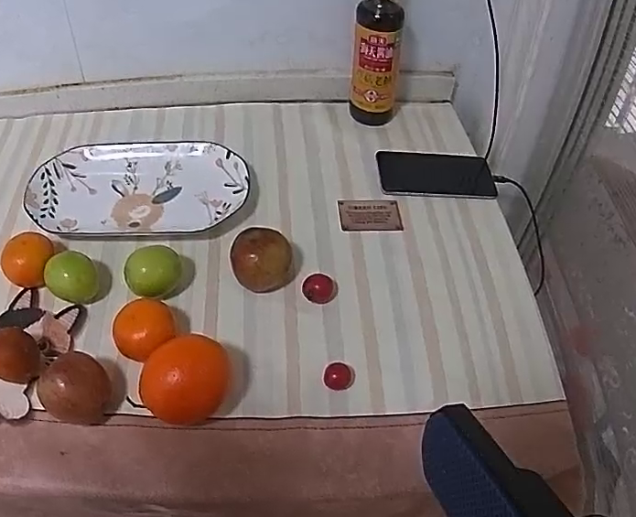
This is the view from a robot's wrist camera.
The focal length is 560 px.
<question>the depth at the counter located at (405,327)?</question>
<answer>I'd say 59.0 cm.</answer>
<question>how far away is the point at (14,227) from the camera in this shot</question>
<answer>63.1 cm.</answer>
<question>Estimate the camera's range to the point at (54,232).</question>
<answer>Maybe 60.2 cm.</answer>
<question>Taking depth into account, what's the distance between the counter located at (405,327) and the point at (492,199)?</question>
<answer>Estimated: 24.6 cm.</answer>
